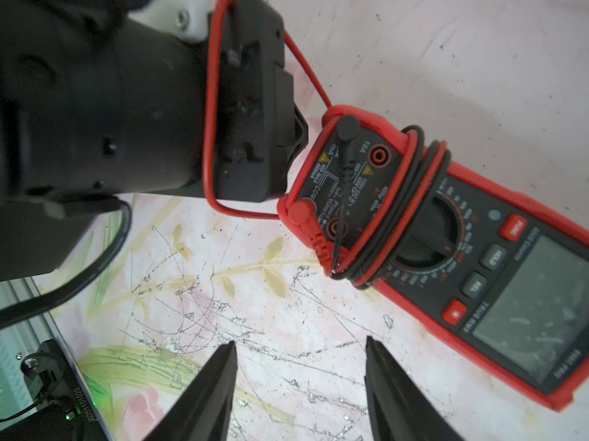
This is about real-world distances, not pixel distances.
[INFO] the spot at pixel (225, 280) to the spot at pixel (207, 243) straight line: 3.9 cm
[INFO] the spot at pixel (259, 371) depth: 22.2 cm
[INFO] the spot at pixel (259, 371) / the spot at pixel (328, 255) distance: 14.8 cm
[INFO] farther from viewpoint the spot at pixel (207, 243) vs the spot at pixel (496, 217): The spot at pixel (207, 243)
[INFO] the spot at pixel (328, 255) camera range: 13.4 cm
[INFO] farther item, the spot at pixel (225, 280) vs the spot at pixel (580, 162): The spot at pixel (225, 280)
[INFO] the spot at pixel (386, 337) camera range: 18.6 cm
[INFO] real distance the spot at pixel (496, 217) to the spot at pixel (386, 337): 11.0 cm
